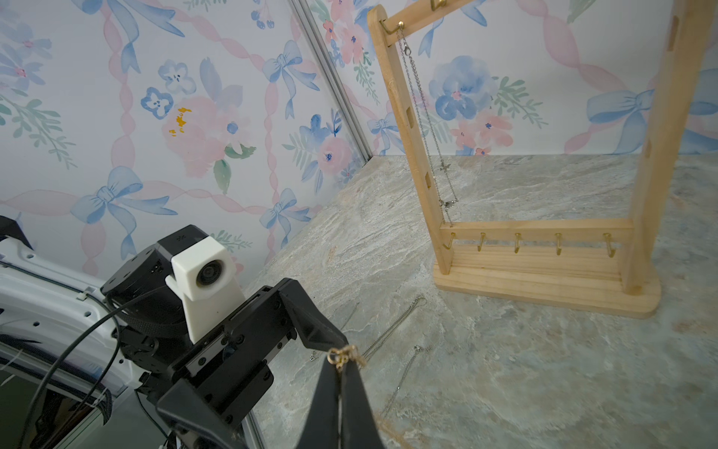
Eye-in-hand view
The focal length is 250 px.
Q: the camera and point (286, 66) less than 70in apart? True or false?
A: true
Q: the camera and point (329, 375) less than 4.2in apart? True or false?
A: true
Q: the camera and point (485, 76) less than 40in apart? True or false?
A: true
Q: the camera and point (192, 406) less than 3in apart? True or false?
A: false
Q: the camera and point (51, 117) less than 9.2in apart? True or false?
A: false
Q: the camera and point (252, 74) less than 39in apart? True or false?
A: true
